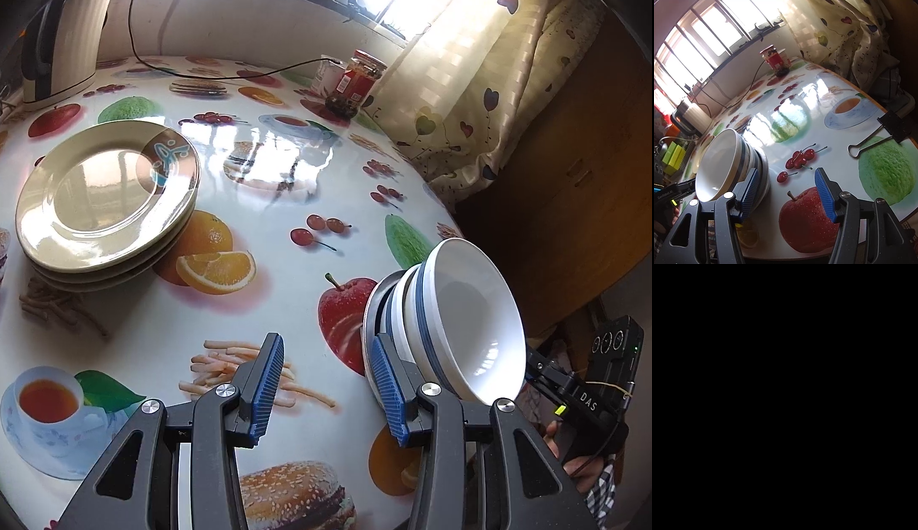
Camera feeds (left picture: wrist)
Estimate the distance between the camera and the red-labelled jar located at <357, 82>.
About 37.3 centimeters.

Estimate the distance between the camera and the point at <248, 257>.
About 18.0 centimeters.

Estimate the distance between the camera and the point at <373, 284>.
About 22.4 centimeters.

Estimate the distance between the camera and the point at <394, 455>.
About 14.2 centimeters.

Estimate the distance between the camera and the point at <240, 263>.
About 17.4 centimeters.

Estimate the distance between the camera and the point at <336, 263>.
About 21.7 centimeters.

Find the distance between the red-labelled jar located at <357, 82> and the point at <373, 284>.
About 36.9 centimeters.

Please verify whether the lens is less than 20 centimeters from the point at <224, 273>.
Yes

